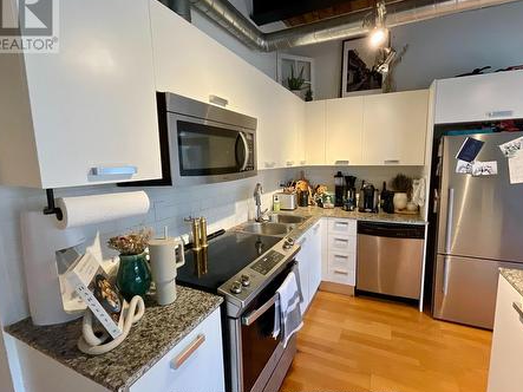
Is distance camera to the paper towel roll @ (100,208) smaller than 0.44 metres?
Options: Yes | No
No
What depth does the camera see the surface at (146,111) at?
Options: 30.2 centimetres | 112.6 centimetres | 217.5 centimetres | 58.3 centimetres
112.6 centimetres
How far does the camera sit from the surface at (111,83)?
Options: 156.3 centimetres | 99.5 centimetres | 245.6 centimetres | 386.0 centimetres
99.5 centimetres
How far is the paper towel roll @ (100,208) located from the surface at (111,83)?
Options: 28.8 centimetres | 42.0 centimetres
42.0 centimetres
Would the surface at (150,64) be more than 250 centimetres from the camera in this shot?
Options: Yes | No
No
